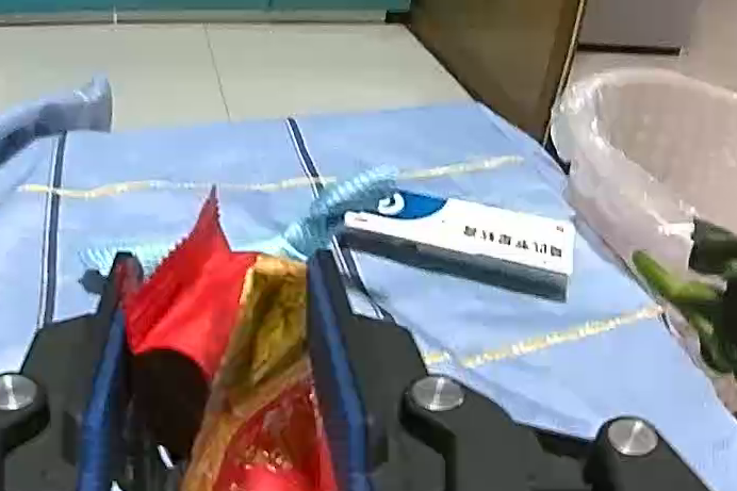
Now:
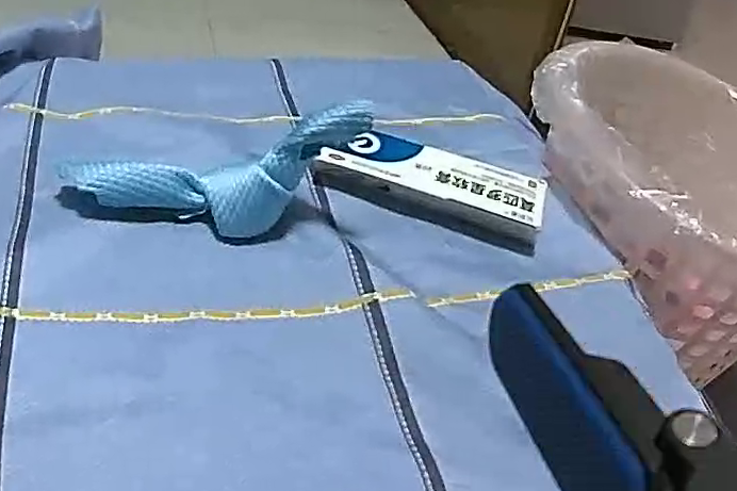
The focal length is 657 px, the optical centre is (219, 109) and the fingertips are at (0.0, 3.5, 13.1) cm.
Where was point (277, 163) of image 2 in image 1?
[302, 235]
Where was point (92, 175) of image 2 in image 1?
[113, 257]
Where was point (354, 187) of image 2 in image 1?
[380, 248]
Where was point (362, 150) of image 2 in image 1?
[387, 211]
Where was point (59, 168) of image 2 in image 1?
[80, 252]
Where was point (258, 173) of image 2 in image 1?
[284, 245]
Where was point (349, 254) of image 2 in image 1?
[380, 317]
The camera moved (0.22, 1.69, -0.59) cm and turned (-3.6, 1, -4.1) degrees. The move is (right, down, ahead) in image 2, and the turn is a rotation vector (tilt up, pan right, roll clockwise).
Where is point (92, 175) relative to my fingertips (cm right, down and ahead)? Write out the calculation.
Same point in image 1: (113, 257)
Lens distortion: too large to triangulate
Depth ≈ 32.2 cm
Right of the camera ≈ -6.4 cm
Down from the camera ≈ 3.3 cm
Offset = (right, down, depth) - fingertips = (-6.4, 3.3, 32.2) - (0.0, 3.5, 13.1) = (-6.4, -0.2, 19.1) cm
Between the fingers? no
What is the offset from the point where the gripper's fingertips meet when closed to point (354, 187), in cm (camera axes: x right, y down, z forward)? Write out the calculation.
Same point in image 1: (380, 248)
Lens distortion: too large to triangulate
Depth ≈ 36.5 cm
Right of the camera ≈ 7.6 cm
Down from the camera ≈ 4.5 cm
Offset = (right, down, depth) - fingertips = (7.6, 4.5, 36.5) - (0.0, 3.5, 13.1) = (7.6, 1.0, 23.4) cm
Between the fingers? no
